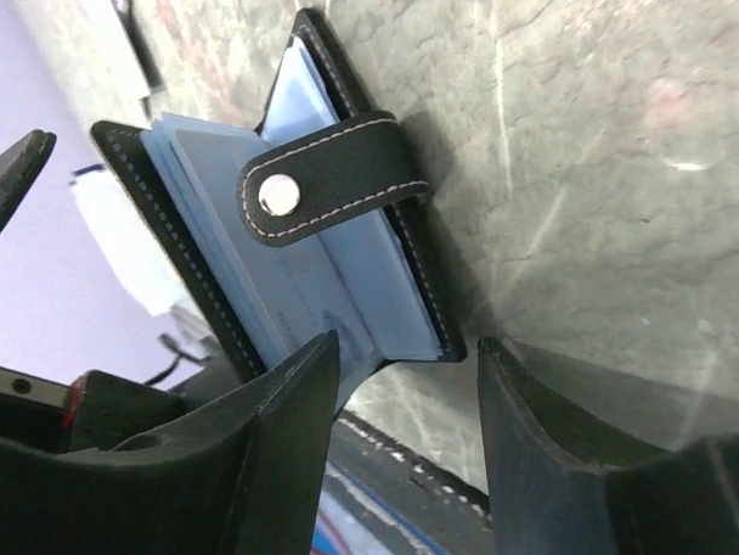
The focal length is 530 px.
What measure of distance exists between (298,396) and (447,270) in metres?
0.064

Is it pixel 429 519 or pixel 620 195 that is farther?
pixel 429 519

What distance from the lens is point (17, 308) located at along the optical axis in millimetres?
701

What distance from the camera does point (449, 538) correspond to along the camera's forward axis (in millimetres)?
258

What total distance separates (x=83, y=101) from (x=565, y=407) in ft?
2.014

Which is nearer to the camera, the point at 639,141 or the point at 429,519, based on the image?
the point at 639,141

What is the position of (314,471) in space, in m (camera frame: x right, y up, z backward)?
(-0.011, -0.040, -0.111)

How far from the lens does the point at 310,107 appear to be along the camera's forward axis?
149mm

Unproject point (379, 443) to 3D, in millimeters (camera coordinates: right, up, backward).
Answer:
(6, -87, -277)

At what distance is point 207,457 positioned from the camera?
0.064 m

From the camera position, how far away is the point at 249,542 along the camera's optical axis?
0.239 feet

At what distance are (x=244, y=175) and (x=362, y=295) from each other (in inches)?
2.05

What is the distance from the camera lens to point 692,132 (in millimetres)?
75

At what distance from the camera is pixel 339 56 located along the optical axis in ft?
0.462

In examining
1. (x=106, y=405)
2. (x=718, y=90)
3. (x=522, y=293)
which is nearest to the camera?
(x=718, y=90)

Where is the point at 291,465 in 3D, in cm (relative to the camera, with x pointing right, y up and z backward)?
(-1.3, -3.3, -9.4)

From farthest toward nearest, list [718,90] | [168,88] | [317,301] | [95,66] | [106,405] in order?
1. [95,66]
2. [168,88]
3. [106,405]
4. [317,301]
5. [718,90]

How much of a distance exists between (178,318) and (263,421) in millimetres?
700

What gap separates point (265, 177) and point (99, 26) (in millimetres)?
264

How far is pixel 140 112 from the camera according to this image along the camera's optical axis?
0.376m

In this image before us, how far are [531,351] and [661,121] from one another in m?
0.070

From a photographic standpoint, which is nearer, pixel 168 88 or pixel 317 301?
pixel 317 301

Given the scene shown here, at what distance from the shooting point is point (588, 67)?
0.277 ft
